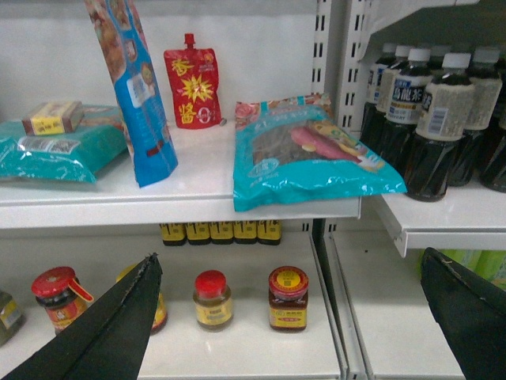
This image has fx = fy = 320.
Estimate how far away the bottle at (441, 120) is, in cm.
43.9
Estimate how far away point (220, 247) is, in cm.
80.7
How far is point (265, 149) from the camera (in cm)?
46.8
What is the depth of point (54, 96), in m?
0.665
